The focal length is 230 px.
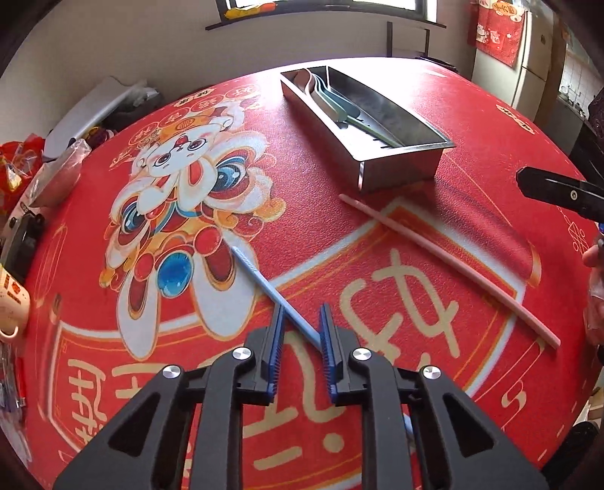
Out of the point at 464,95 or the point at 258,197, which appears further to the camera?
the point at 464,95

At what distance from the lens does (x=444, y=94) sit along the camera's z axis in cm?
30.2

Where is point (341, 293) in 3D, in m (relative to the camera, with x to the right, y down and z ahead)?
(0.025, 0.025, 0.138)

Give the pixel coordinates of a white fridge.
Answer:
(533, 57)

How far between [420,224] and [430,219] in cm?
1.1

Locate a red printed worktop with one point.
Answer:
[481, 135]

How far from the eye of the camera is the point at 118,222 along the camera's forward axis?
0.205 meters

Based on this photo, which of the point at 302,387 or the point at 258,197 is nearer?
the point at 302,387

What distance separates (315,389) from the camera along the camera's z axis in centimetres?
10.9

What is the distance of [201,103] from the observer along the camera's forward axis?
36.7cm

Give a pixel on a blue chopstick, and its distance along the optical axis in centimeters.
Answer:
[260, 276], 14.7 centimeters

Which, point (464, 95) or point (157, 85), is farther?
point (157, 85)

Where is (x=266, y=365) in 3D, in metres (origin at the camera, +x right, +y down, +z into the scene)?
(-0.012, 0.042, 0.077)

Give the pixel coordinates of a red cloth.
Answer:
(499,29)

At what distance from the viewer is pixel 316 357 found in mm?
119

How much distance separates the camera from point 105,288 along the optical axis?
16.0cm

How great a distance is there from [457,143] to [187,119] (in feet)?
1.368

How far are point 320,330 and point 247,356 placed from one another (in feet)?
0.169

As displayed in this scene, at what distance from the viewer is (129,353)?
0.127m

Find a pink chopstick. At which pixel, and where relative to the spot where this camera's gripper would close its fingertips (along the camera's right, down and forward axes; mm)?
(453, 264), offset (105, -26, 4)

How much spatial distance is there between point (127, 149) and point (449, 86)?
672 mm

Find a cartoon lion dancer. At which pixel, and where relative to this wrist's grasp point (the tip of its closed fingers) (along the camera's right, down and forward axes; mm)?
(178, 196), offset (-123, -90, 77)

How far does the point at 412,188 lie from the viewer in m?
0.177
